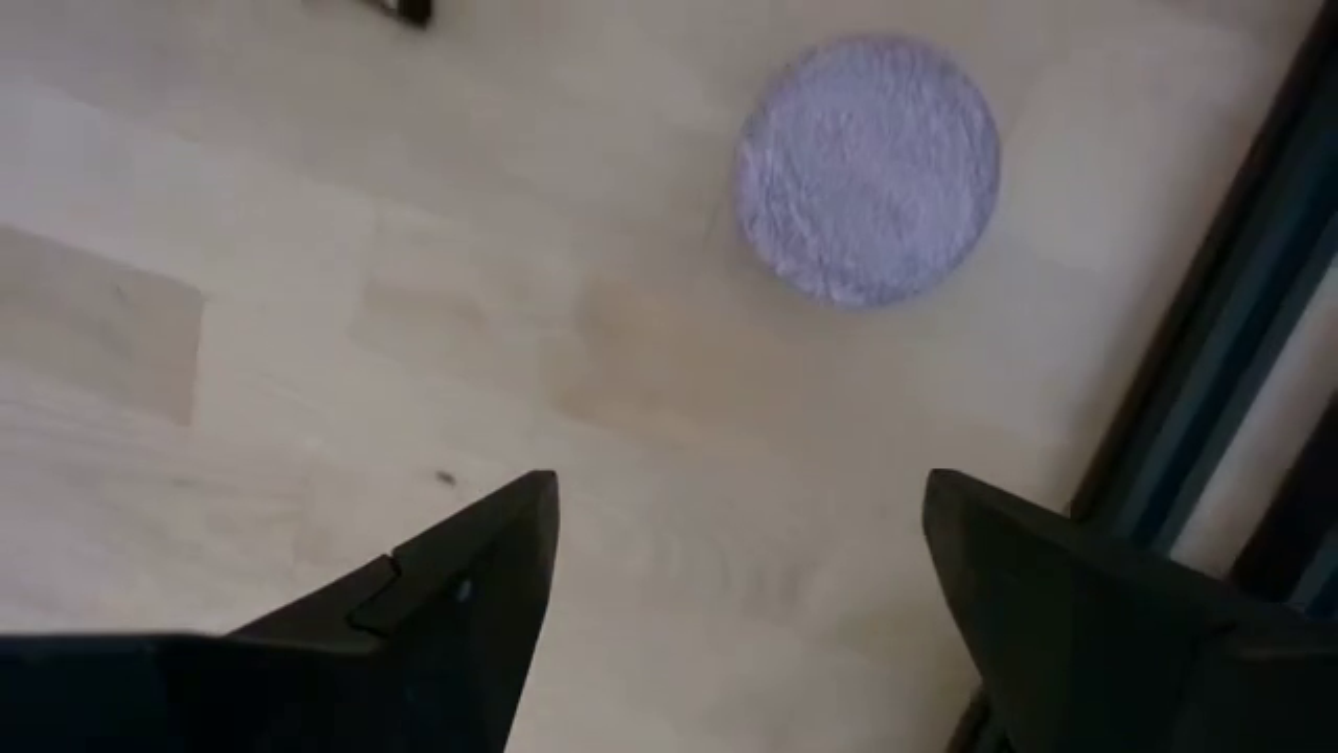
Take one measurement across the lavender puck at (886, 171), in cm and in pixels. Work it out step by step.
Real span ≈ 6.1 cm
Edges: (736, 171), (998, 171)
Apparent span = 998 - 736 = 262 px
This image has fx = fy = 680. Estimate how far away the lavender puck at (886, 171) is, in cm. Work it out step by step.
Distance from the camera = focal length · real span / apparent span = 680 · 6.1 / 262 = 15.8 cm
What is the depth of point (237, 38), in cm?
20.6
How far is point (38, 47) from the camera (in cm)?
21.2
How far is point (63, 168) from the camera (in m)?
0.22
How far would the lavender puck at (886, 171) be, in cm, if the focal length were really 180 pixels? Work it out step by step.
Distance from the camera = focal length · real span / apparent span = 180 · 6.1 / 262 = 4.2 cm
